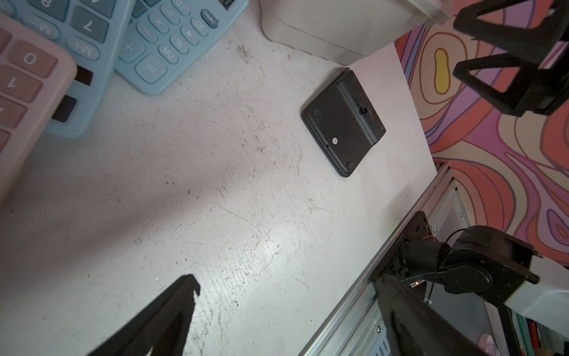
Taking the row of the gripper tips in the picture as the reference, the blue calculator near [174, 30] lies above it.
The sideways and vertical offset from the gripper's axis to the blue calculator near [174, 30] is 10.4 cm left and 11.7 cm up.
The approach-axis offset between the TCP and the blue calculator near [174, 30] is 16.3 cm.
